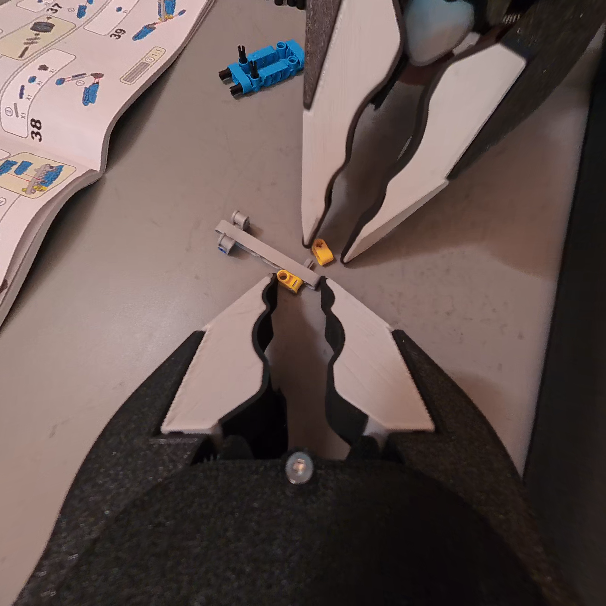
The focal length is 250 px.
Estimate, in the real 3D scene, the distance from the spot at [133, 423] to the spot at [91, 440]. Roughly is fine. Roughly 101 mm
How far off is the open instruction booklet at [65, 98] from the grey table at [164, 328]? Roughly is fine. Roughly 161 mm
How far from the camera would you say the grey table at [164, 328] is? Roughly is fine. Roughly 145 mm
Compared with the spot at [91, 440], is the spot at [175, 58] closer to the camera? No
